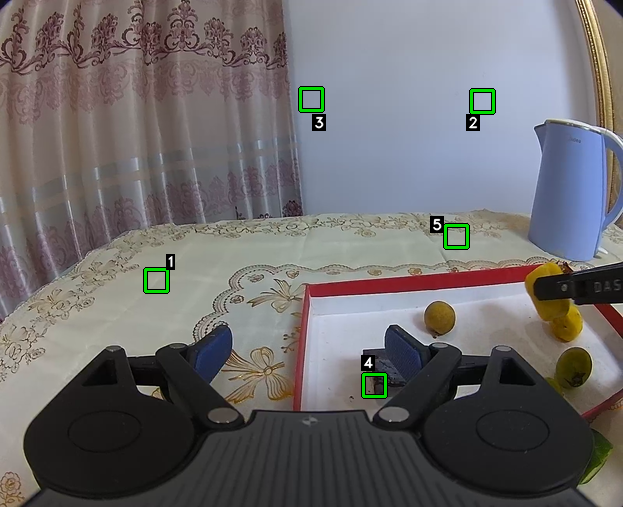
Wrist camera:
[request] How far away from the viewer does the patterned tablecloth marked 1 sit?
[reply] 380 millimetres
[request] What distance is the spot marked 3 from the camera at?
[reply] 1114 millimetres
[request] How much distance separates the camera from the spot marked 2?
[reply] 805 millimetres
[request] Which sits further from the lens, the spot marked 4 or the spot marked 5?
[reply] the spot marked 5
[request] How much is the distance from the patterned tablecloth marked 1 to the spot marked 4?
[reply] 338 millimetres
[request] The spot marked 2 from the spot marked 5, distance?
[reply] 736 millimetres
